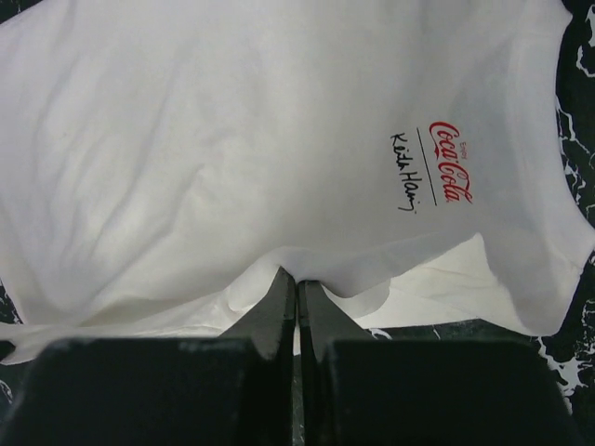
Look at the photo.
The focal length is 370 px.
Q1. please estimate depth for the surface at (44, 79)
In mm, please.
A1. 363 millimetres

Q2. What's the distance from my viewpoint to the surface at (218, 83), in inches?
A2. 11.9 inches

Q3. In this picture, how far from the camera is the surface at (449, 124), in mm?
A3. 258 millimetres

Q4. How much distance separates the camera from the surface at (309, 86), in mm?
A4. 282 millimetres

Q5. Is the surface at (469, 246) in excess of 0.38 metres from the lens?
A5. No

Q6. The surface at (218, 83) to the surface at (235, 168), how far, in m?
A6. 0.072 metres

